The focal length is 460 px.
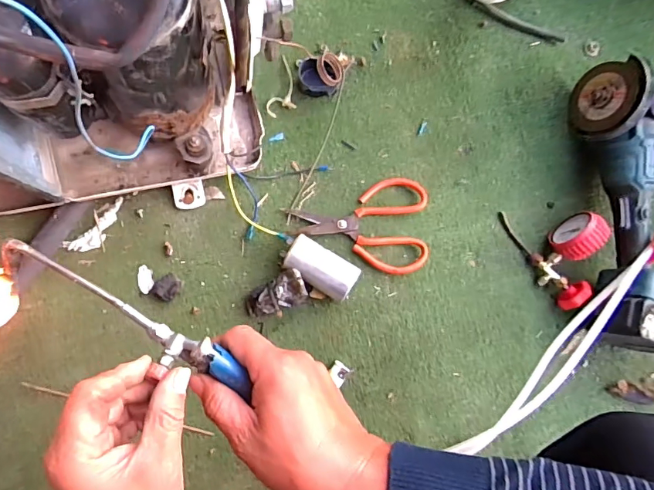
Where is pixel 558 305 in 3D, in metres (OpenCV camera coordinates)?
(0.322, 0.086, 0.683)

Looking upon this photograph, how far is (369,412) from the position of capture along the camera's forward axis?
626 millimetres

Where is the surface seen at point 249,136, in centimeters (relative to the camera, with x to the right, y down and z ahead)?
(-10.9, -14.8, 62.6)

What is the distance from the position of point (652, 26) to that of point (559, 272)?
396mm

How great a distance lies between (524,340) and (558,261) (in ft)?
0.390

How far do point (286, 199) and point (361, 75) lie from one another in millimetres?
208

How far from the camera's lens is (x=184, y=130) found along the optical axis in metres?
0.552

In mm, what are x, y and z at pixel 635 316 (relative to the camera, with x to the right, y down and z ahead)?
(376, 89, 605)

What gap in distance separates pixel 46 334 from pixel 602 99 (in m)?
0.792

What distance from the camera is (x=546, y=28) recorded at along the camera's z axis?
2.290 feet

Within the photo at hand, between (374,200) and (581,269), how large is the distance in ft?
1.108

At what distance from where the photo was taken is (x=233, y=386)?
327mm

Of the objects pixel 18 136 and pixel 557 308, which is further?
pixel 557 308

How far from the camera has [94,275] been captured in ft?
1.952

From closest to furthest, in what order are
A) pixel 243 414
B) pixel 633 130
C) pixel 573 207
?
1. pixel 243 414
2. pixel 633 130
3. pixel 573 207

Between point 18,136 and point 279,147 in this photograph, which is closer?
point 18,136

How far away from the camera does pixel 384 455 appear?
11.89 inches

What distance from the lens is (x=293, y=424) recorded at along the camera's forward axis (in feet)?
0.970

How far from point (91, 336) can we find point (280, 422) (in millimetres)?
399

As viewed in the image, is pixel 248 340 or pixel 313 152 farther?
pixel 313 152

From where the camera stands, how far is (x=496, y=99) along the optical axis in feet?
2.207

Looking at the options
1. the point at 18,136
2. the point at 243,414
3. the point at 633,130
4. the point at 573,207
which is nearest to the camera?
the point at 243,414

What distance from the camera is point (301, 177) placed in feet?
2.117
